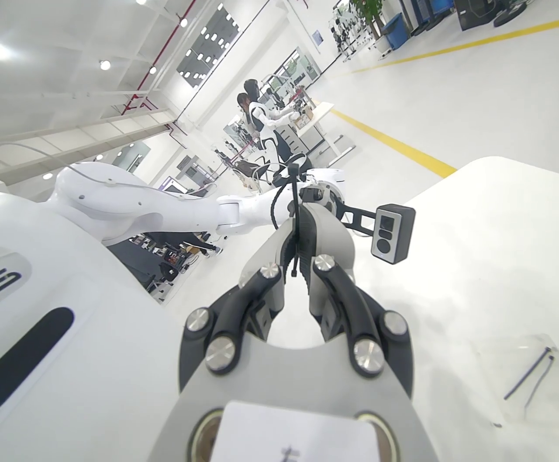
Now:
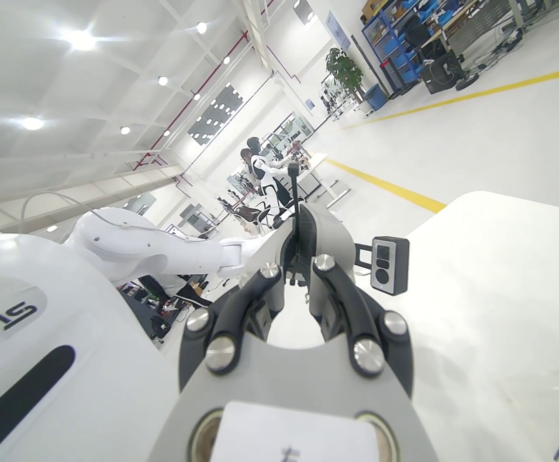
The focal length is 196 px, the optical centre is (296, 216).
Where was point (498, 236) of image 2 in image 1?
[505, 205]
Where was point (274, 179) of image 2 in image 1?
[274, 131]
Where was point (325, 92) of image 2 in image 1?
[336, 21]
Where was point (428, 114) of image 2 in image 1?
[454, 58]
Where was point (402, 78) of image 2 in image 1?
[431, 7]
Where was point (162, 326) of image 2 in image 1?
[170, 271]
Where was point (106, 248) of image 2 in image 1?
[93, 206]
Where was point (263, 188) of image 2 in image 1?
[262, 141]
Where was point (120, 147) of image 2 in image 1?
[102, 86]
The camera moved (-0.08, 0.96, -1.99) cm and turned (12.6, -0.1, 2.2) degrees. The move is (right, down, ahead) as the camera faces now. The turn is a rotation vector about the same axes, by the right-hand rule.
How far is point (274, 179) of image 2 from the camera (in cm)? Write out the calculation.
Same point in image 1: (274, 131)
Lens distortion: small
Without the rotation = (274, 131) rotated by (-12.6, 0.1, -2.2) degrees = (274, 179)
Shift in x = 274 − 274 = 0 px, too small to triangulate
Depth ≈ 295.2 cm
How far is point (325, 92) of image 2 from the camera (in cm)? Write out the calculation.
Same point in image 1: (336, 21)
Lens distortion: small
Without the rotation = (336, 21) rotated by (-12.6, 0.1, -2.2) degrees = (324, 91)
Shift in x = 324 − 325 = -1 px, too small to triangulate
Depth ≈ 588.3 cm
